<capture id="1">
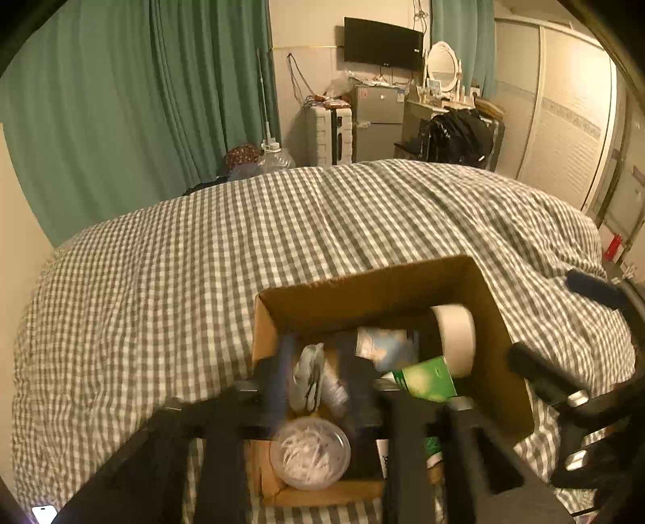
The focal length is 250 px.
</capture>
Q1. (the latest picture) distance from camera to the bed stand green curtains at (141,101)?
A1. 106 cm

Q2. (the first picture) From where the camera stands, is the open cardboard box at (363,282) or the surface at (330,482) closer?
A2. the surface at (330,482)

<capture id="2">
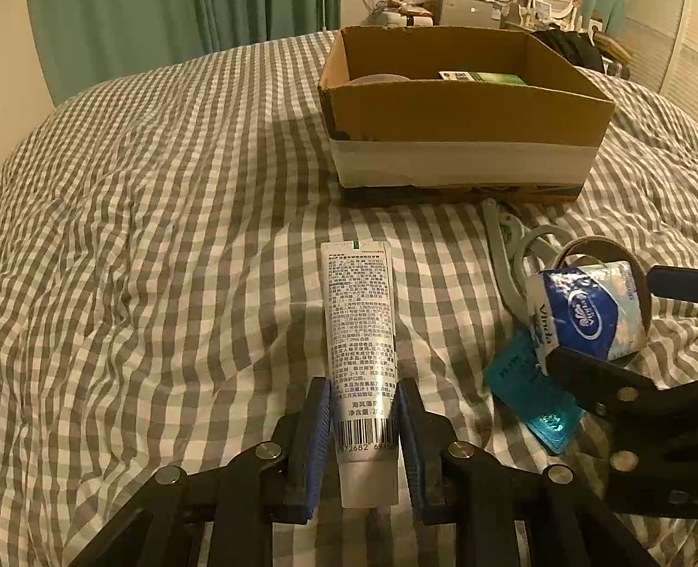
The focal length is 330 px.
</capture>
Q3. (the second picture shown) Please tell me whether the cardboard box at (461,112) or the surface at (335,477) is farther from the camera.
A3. the cardboard box at (461,112)

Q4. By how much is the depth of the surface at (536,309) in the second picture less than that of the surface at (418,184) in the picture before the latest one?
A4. 32 cm

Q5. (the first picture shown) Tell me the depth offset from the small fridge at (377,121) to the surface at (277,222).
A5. -113 cm

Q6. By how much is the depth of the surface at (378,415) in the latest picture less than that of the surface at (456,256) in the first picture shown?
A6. 10 cm

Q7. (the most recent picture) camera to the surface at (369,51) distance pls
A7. 30 cm

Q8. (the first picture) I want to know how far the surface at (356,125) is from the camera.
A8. 158 cm

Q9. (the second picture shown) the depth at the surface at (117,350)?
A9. 18 cm

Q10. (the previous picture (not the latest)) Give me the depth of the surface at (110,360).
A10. 28 cm

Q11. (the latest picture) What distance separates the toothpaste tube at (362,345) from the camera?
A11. 12 cm

